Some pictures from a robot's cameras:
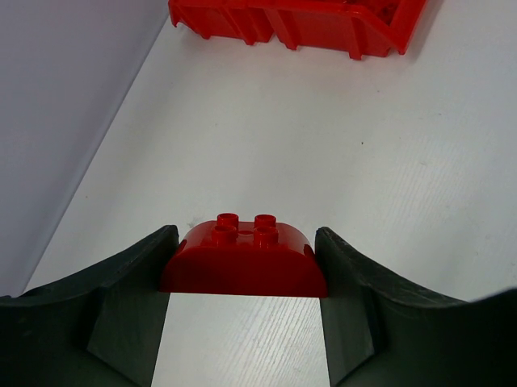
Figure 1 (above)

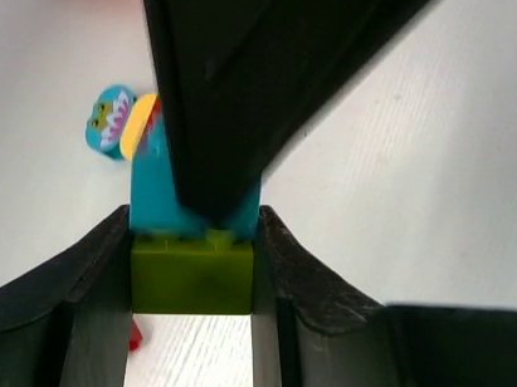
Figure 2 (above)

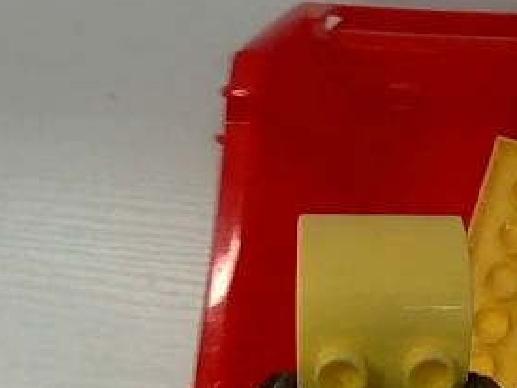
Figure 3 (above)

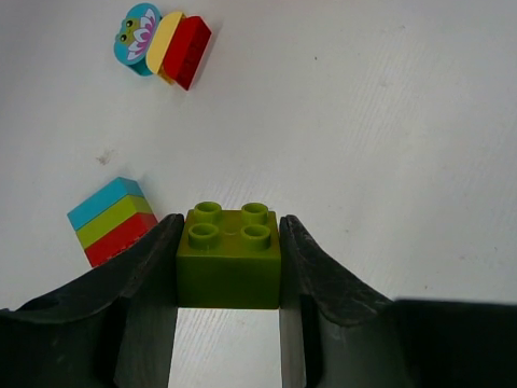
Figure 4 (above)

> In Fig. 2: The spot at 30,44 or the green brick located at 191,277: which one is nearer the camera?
green brick located at 191,277
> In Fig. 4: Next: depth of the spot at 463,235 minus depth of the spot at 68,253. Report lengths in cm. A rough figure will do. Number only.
-8
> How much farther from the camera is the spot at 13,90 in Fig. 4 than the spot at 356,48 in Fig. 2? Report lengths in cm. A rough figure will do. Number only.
36
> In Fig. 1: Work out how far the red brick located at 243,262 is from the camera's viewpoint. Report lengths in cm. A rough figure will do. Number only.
11
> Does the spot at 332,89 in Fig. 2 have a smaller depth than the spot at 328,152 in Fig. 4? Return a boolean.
true
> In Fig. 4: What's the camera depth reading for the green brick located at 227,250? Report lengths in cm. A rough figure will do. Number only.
12
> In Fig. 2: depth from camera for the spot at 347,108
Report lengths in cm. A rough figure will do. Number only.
40
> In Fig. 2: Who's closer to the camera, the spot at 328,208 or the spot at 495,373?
spot at 495,373
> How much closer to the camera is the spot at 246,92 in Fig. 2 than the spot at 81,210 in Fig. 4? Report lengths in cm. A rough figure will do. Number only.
28
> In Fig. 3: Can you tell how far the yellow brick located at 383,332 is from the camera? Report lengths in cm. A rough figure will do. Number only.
13
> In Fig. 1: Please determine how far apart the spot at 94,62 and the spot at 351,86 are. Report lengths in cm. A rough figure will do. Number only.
42
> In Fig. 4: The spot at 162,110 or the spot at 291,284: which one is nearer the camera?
spot at 291,284
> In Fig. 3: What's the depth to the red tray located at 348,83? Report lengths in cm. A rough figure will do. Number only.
26
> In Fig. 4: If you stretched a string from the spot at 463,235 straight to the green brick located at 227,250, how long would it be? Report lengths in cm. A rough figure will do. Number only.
27
